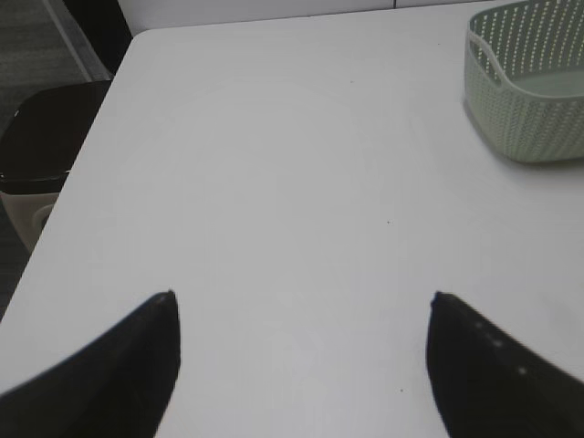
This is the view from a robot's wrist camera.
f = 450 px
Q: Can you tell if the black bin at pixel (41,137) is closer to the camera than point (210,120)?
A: no
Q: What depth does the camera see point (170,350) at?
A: 0.112 metres
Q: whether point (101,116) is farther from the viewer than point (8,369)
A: yes
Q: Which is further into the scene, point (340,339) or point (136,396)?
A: point (340,339)
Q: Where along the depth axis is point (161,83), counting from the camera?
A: 0.573 metres
